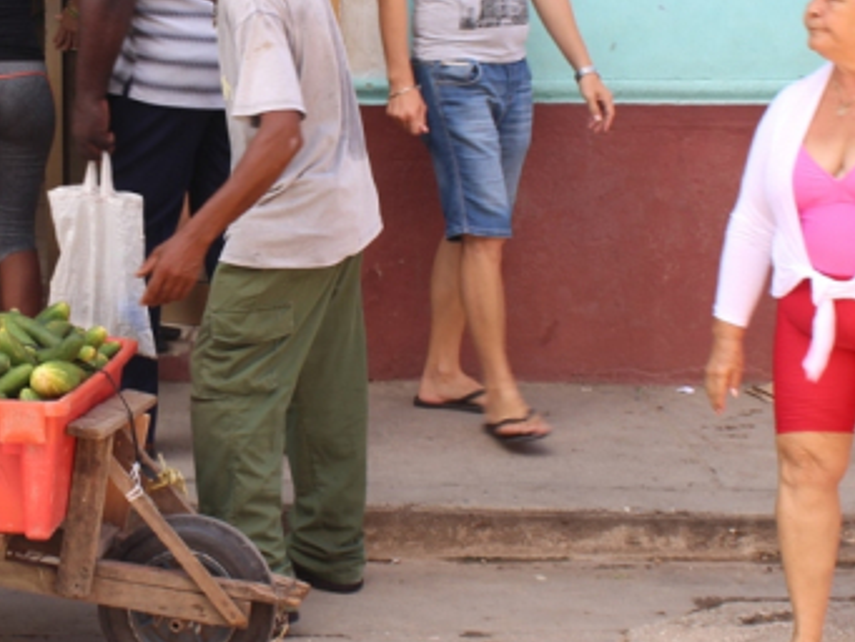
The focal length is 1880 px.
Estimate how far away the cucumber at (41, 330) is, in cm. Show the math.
Edges: (8, 323), (64, 334)
True size ≈ 13.5 cm
Apparent size = √((64 - 8)² + (334 - 323)²) = 57 px
Distance = focal length · true size / apparent size = 1880 · 13.5 / 57 = 445.3 cm
